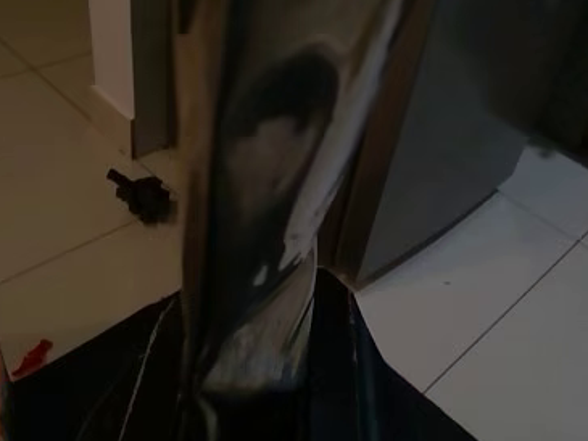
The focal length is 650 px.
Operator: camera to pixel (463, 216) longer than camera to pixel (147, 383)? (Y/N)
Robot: Y
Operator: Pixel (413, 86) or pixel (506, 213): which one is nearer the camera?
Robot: Pixel (413, 86)
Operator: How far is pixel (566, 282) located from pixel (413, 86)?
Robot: Approx. 19.1 inches
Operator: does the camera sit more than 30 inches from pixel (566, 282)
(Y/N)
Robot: Y
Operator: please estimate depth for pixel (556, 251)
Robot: Approx. 42.4 inches
